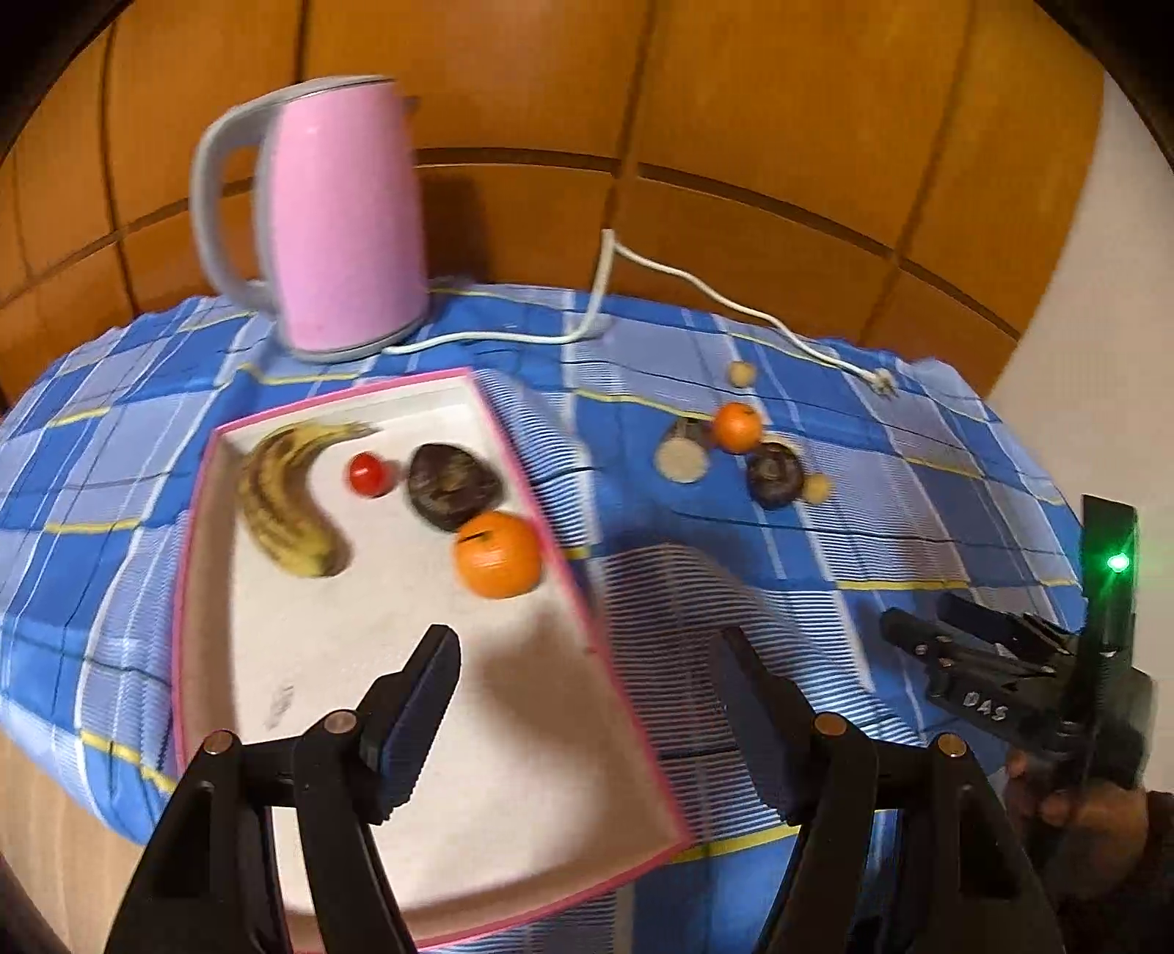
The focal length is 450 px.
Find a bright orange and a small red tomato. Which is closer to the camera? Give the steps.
Bright orange: at (495, 551), depth ≈ 18.8 cm
Small red tomato: at (368, 475), depth ≈ 22.6 cm
Comparison: 18.8 < 22.6
Answer: bright orange
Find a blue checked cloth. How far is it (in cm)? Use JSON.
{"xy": [939, 501], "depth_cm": 33.8}
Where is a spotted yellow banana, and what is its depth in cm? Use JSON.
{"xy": [287, 525], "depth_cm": 18.9}
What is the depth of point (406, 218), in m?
0.278
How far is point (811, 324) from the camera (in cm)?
51.2
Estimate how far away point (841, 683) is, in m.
0.174
